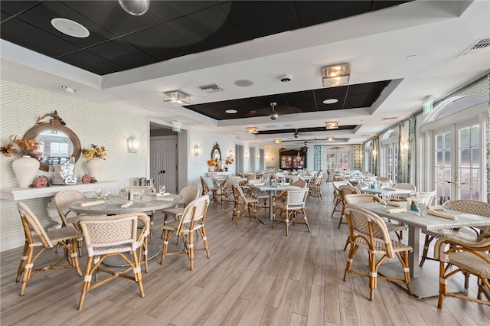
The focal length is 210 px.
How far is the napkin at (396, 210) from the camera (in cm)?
253.5
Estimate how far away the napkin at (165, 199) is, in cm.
304.1
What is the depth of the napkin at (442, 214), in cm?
229.7
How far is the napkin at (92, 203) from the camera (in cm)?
272.3
